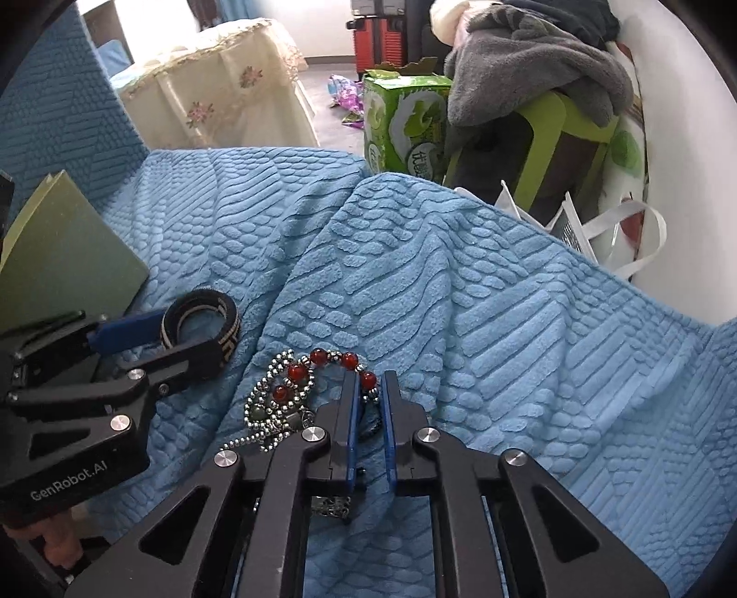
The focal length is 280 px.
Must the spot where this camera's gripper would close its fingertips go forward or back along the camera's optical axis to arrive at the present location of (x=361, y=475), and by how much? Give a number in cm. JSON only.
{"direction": "back", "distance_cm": 2.5}

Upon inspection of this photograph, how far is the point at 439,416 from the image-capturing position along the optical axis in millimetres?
117

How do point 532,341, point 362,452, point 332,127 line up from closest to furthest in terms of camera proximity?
point 362,452
point 532,341
point 332,127

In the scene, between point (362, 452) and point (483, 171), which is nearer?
point (362, 452)

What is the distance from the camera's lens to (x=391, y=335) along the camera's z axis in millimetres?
135

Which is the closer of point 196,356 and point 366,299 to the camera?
point 196,356

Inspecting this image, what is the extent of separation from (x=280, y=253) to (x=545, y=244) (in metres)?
0.168

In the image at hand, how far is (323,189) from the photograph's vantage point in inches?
6.94

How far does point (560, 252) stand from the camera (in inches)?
6.02

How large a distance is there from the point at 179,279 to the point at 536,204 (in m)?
0.547

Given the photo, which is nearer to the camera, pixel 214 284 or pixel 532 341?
pixel 532 341

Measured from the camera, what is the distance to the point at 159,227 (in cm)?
19.1

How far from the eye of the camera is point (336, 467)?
2.69 inches

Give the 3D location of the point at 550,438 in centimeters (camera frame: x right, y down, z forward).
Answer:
(9.2, 6.5, 10.8)

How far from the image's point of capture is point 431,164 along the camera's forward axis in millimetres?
630

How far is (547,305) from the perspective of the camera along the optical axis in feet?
0.448

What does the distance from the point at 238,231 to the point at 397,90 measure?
0.466m

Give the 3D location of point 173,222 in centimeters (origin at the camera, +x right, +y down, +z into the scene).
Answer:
(-16.3, -7.2, 19.2)

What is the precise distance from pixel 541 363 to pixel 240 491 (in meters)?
0.142

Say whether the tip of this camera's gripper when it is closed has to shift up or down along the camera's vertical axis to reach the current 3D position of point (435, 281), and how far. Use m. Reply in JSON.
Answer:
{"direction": "up", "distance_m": 0.050}

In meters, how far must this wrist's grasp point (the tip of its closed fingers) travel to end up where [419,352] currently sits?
0.029

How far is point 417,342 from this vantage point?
0.438 ft

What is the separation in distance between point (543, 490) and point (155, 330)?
0.188m

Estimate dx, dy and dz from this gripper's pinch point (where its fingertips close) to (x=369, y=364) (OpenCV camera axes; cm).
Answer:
(0.0, -1.0, 0.1)

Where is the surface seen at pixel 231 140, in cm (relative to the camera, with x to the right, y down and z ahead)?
(-27.4, -34.2, 45.8)

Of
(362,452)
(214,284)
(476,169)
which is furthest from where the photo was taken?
(476,169)

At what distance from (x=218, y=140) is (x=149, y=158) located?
0.658 feet
